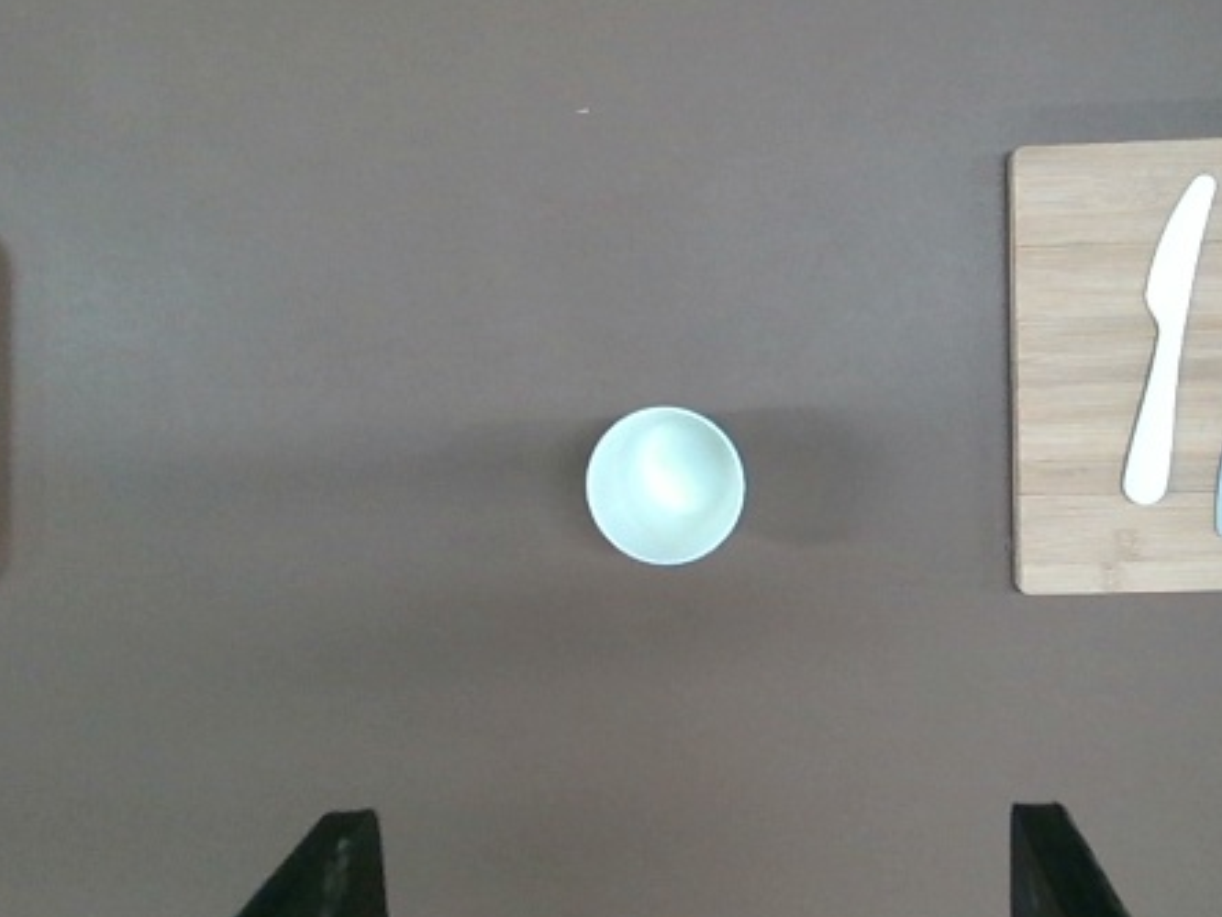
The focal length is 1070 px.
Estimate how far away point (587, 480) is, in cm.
54.5
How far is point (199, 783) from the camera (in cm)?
61.8
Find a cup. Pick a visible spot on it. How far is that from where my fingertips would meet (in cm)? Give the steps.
Where the fingertips would meet: at (696, 821), depth ≈ 16.4 cm
Cup: at (664, 472), depth ≈ 57.4 cm
Ahead = object depth - fingertip depth = 57.4 - 16.4 = 41.0 cm
Right of the fingertips ≈ -4.4 cm
Down from the fingertips ≈ -3.9 cm
Total distance = sqrt(ahead^2 + right^2 + down^2) = sqrt(41.0^2 + (-4.4)^2 + (-3.9)^2) = 41.4 cm
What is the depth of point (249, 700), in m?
0.613
